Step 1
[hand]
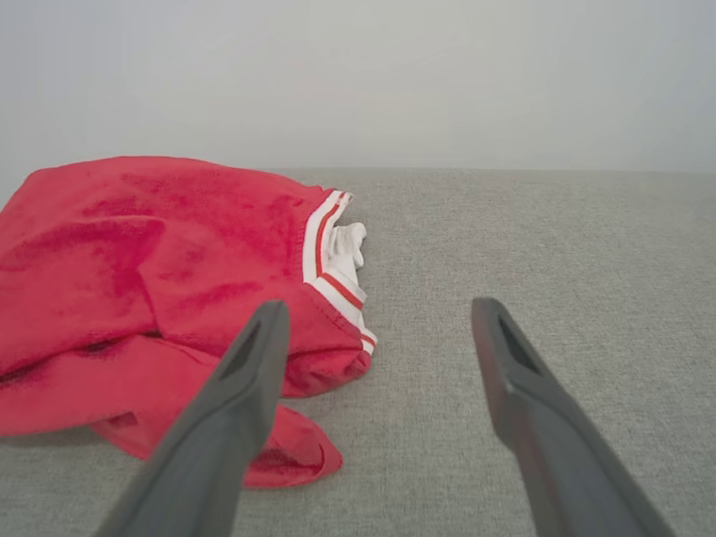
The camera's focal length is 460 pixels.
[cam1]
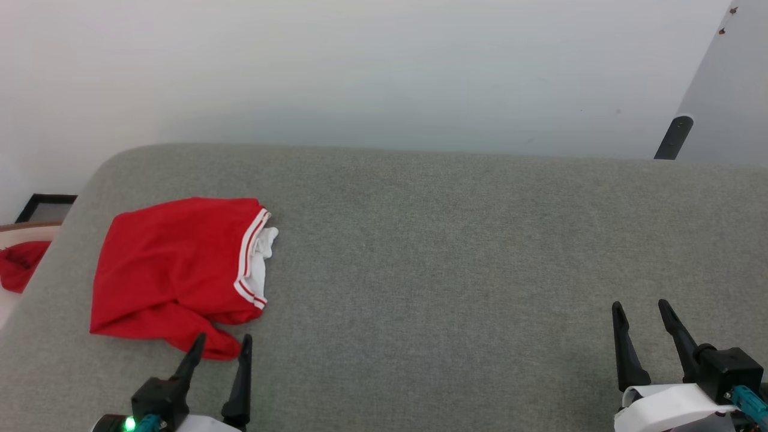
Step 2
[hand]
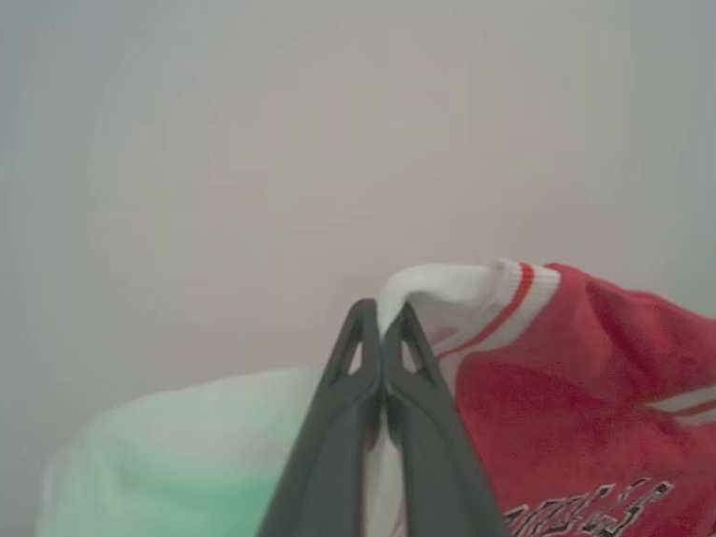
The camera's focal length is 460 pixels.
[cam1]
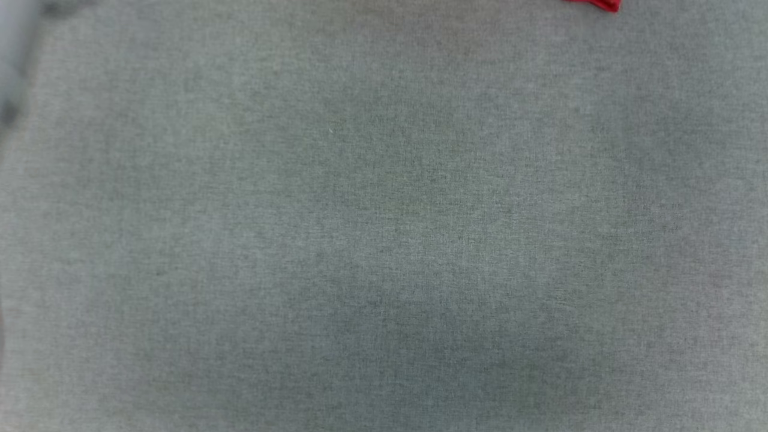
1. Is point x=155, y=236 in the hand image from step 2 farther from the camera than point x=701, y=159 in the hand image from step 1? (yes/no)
no
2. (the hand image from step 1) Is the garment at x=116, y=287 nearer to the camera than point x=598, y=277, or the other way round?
the garment at x=116, y=287
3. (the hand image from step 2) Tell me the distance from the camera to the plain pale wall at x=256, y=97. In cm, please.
28.1 cm
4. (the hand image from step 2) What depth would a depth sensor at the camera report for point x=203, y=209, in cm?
29.2 cm
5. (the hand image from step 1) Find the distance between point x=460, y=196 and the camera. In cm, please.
39.3 cm
